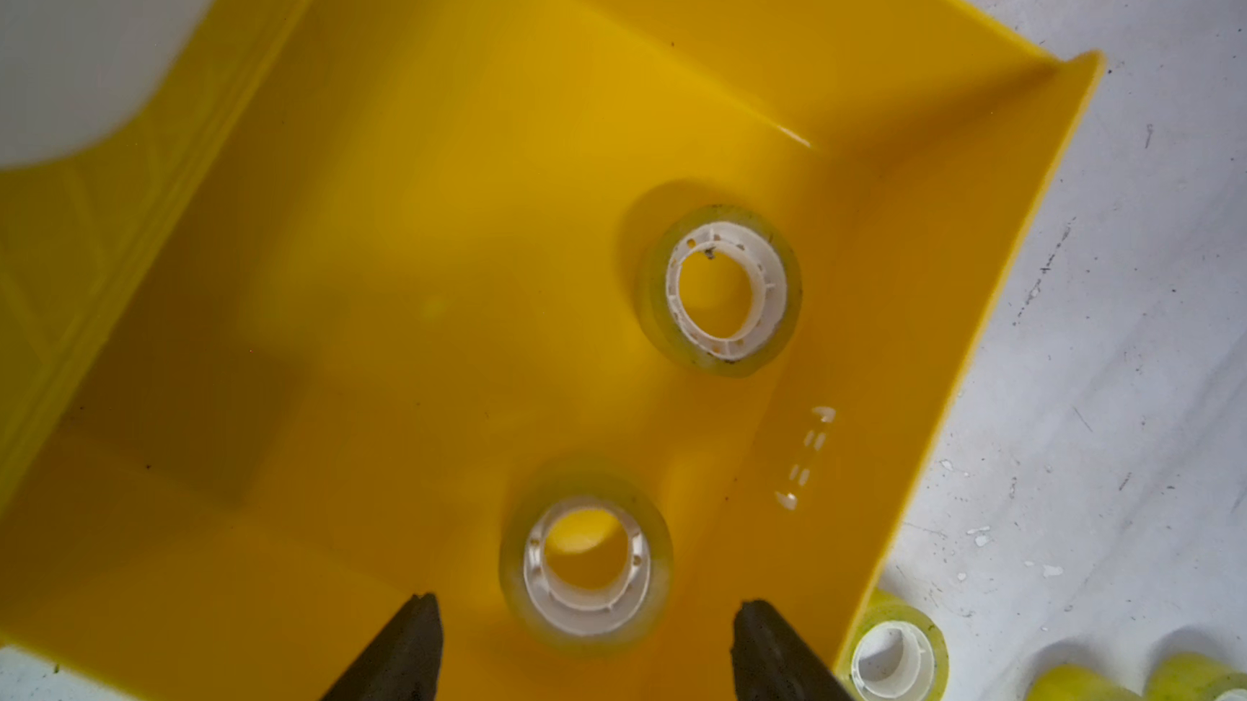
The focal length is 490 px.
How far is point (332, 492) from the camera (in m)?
0.141
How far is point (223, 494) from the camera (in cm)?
13.8
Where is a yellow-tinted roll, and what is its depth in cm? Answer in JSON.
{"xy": [728, 230], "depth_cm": 13.7}
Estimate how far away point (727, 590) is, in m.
0.128
